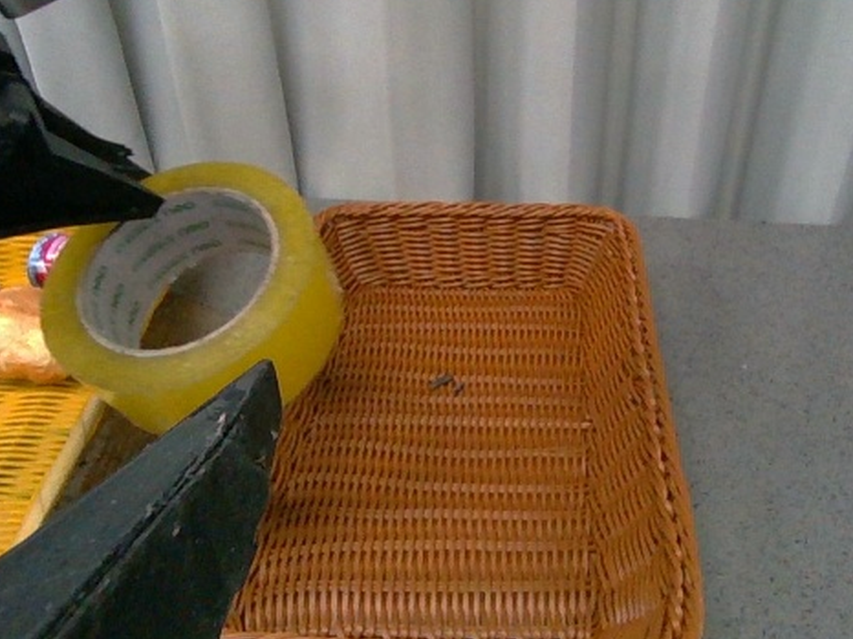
Along the approach direction, how far must the gripper still advance to reach the brown basket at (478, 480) in millimetres? -> 204mm.
Is the brown basket located at the right of the gripper, in this picture? Return a boolean. -> False
In the hand cam, gripper up or down to aim squarely at the brown basket? -> Down.
